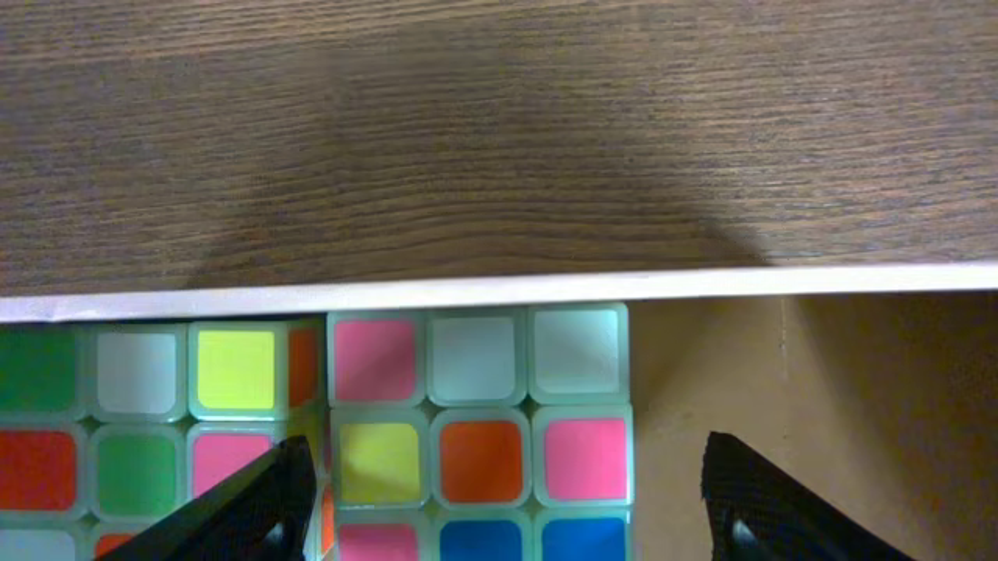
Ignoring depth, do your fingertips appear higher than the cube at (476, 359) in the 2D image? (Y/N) N
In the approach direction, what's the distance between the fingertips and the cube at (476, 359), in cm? 0.7
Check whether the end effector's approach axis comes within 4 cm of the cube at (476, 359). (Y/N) Y
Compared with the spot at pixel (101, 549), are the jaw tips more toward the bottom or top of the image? top
